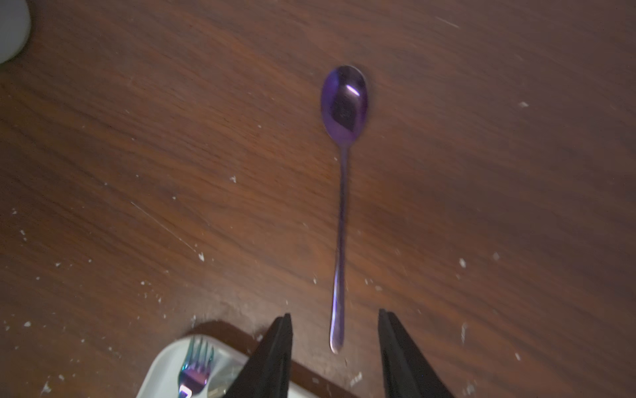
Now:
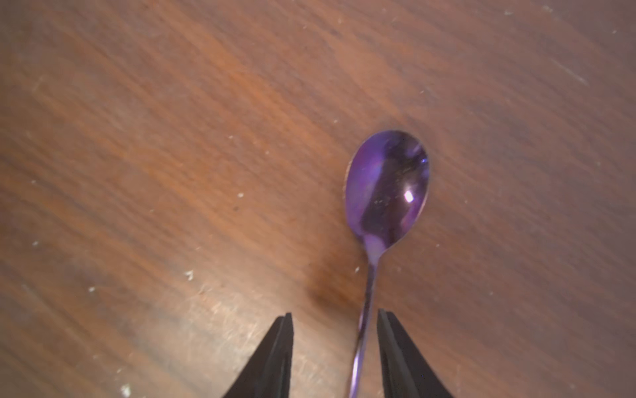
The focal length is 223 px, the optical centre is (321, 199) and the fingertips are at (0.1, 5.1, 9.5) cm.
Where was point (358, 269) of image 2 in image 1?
[336, 159]
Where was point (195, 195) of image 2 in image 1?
[231, 130]
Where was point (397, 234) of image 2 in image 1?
[355, 130]
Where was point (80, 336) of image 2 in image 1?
[169, 228]
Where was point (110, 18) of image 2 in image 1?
[169, 36]
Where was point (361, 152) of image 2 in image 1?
[326, 82]
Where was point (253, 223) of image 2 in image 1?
[269, 142]
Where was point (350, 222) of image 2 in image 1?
[326, 128]
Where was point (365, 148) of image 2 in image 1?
[327, 80]
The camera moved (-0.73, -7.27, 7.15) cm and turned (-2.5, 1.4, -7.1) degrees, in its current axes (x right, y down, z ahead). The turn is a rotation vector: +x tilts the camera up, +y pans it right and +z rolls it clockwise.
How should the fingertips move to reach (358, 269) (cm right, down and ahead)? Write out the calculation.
Same point in image 1: (336, 159)
Lens distortion: small
Without the rotation = (336, 159) rotated by (2.5, -1.4, 7.1) degrees = (336, 151)
Disparity in y = 151 - 269 = -118 px
Pixels from centre = 151 - 199 = -48 px
Depth = (focal length * move down - pixels from centre * move ahead) / disparity = (223 * (-7.27) - (-48) * 7.15) / (-118) = (-1621.21 - (-343.2)) / (-118) = -1278.01 / (-118) = 10.8 cm
Right of the camera ≈ 1.8 cm
Down from the camera ≈ 3.1 cm
From the fingertips = (right, down, depth) - fingertips = (1.8, 3.1, 10.8) - (0.1, 5.1, 9.5) = (1.7, -2.0, 1.3) cm
If I closed now, would that point be between the fingertips? no
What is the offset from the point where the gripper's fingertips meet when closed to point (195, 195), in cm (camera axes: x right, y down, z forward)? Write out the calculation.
Same point in image 1: (231, 130)
Lens distortion: small, but non-square pixels can throw off triangulation
Depth ≈ 12.1 cm
Right of the camera = (x - centre x) * depth / focal length = (195 - 321) * 12.1 / 223 = -6.8 cm
Down from the camera = (y - centre y) * depth / focal length = (195 - 199) * 12.1 / 223 = -0.2 cm
From the fingertips = (right, down, depth) - fingertips = (-6.8, -0.2, 12.1) - (0.1, 5.1, 9.5) = (-6.9, -5.3, 2.6) cm
If I closed now, would that point be between the fingertips? no
